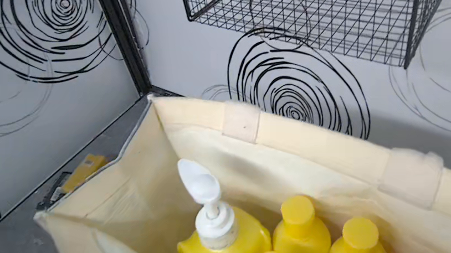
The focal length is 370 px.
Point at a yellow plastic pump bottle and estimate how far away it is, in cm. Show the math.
Pixel: (229, 240)
Edges: (178, 244), (270, 244)
Size in the image = 270 − 178 = 92 px
Physical size ≈ 8.7 cm
Depth = focal length × physical size ÷ size in the image = 370 × 8.7 ÷ 92 = 35.0 cm
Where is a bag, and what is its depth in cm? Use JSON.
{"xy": [450, 222], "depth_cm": 26.0}
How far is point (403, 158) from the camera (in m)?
0.278
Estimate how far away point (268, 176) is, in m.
0.347
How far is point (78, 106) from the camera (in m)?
0.842
